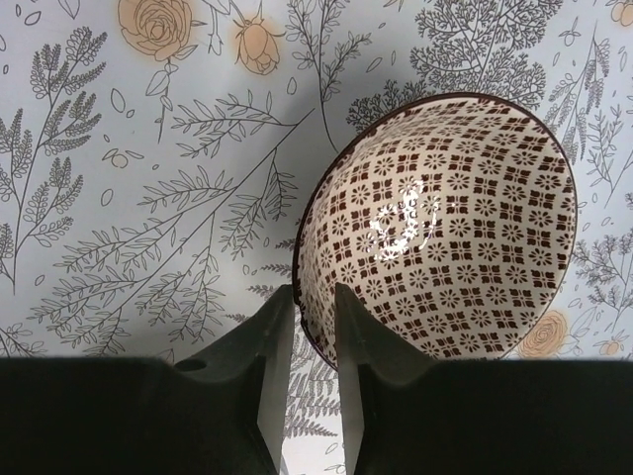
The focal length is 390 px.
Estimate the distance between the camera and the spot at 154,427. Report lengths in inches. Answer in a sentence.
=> The spot at 154,427 sits about 1.3 inches away.
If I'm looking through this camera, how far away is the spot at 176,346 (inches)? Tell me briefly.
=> Around 7.6 inches.
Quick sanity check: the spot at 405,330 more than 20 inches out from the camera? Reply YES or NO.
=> NO
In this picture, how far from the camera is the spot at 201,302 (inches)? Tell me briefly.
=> About 7.4 inches.
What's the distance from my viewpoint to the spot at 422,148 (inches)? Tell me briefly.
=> Somewhere near 6.7 inches.
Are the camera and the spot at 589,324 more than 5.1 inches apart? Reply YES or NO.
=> YES
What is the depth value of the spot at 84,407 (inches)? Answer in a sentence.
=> That's 1.3 inches.
